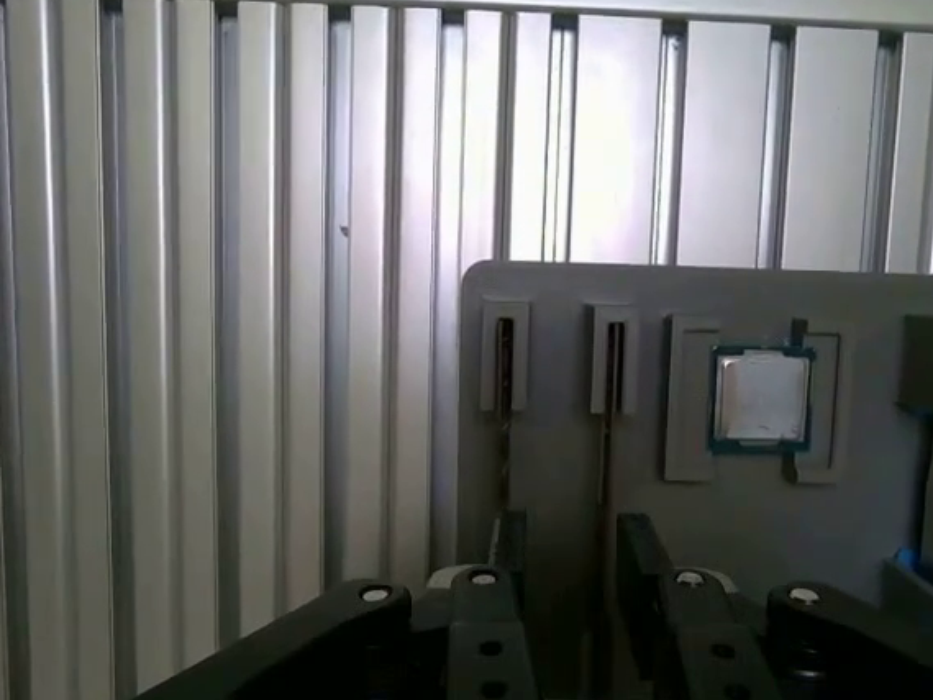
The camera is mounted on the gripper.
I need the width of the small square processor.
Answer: 0.033 m.
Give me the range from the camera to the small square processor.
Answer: 0.222 m.
